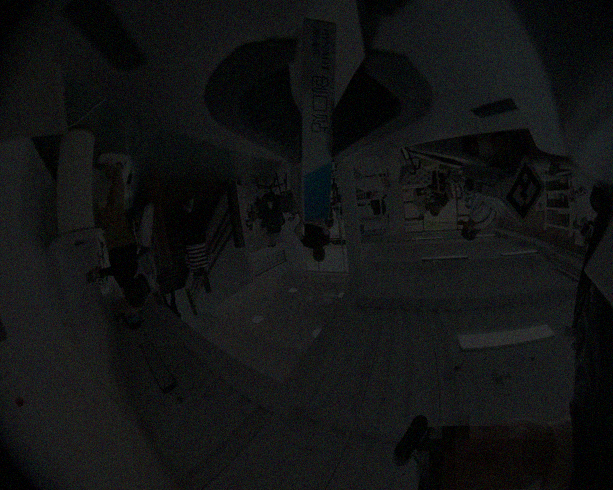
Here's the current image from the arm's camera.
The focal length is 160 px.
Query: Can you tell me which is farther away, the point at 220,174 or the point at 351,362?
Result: The point at 220,174
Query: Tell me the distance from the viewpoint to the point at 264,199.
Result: 356 centimeters
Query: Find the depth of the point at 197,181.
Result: 258 centimeters
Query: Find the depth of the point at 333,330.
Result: 200 centimeters
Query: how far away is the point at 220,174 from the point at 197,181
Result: 51 centimeters
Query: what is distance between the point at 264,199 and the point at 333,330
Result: 295 centimeters
